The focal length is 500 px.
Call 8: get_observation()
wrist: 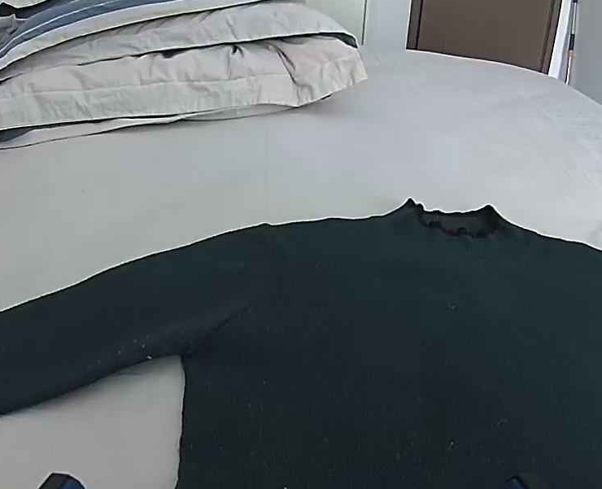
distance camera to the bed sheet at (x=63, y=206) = 55.6 cm
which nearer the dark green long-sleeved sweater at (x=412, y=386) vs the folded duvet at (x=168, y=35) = the dark green long-sleeved sweater
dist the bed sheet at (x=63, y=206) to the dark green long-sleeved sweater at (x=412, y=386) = 45.3 cm
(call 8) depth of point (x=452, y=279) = 43.8 cm
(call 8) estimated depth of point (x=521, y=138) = 83.5 cm
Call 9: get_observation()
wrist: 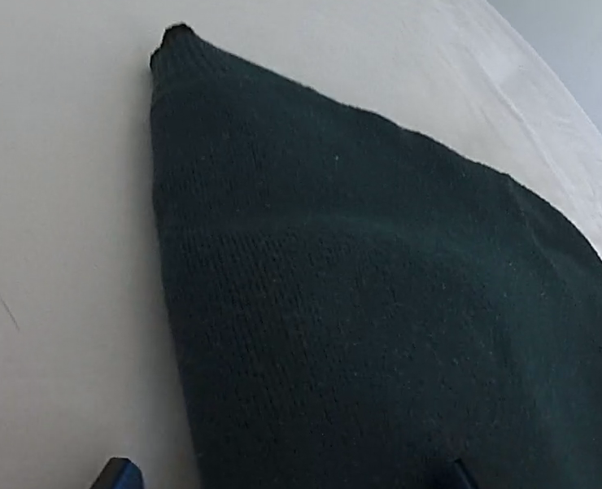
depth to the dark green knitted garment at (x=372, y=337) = 13.1 cm
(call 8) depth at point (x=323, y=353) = 34.8 cm
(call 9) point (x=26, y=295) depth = 12.5 cm
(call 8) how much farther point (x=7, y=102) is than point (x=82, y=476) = 47.3 cm
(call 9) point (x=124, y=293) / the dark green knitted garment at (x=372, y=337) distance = 7.3 cm
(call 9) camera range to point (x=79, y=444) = 10.8 cm
